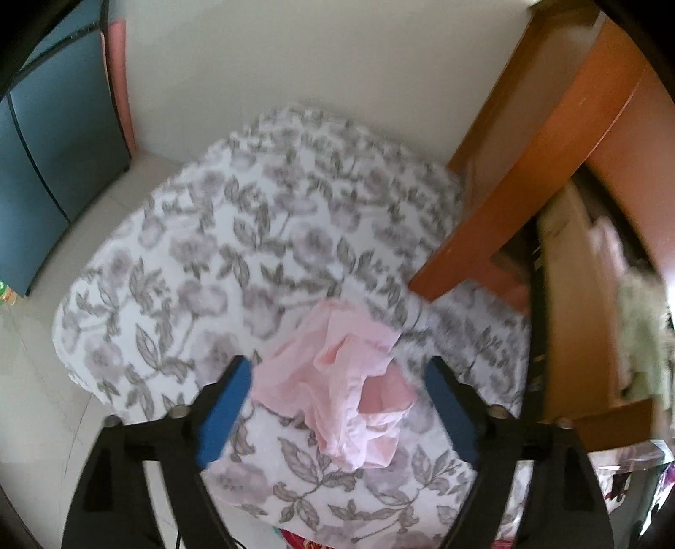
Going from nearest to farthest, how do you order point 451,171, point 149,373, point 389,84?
point 149,373, point 389,84, point 451,171

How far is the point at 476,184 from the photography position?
315 mm

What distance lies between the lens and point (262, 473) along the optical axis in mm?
210

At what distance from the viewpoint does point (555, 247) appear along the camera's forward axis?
145 millimetres

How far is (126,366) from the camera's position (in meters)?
0.220

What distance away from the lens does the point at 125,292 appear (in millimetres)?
255

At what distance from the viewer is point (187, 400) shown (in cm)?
22.6

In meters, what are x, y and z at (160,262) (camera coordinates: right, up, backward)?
(-0.233, 0.037, -0.285)

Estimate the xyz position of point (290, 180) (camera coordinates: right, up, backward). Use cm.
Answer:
(-7.4, 17.7, -38.9)

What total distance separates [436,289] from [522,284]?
0.111m

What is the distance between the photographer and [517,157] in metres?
0.147

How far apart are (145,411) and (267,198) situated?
333 millimetres

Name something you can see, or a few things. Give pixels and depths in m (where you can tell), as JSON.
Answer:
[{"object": "blue cabinet", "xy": [47, 169]}, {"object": "floral sheet", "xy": [203, 262], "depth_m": 0.298}]

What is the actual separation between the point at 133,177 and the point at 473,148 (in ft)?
4.367

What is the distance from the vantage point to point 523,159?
14.3cm

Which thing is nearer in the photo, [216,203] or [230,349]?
[230,349]

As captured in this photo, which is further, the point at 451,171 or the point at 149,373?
the point at 451,171

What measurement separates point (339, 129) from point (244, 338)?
0.480 meters
